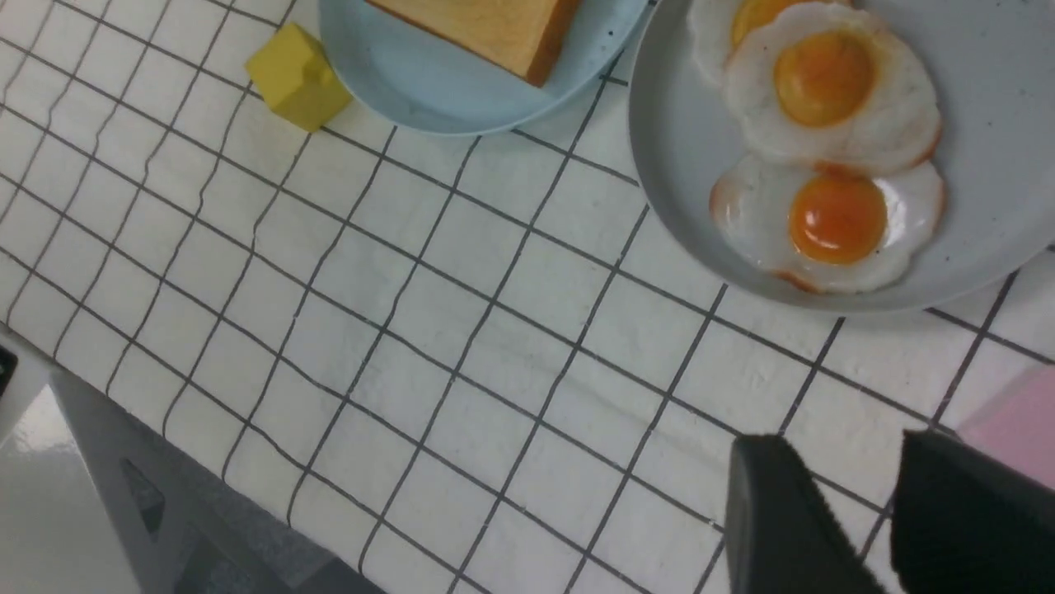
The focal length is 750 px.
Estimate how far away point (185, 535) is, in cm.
51.8
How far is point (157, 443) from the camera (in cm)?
50.1
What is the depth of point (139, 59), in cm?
46.3
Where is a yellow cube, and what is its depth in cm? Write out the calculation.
Location: (298, 76)
Edge pixels: (267, 106), (324, 58)
Span in pixels = √((324 − 267)² + (106 − 58)²) = 75 px
True span ≈ 3.8 cm
Distance from the camera = focal length × true span ÷ span in pixels = 750 × 3.8 ÷ 75 = 38.0 cm
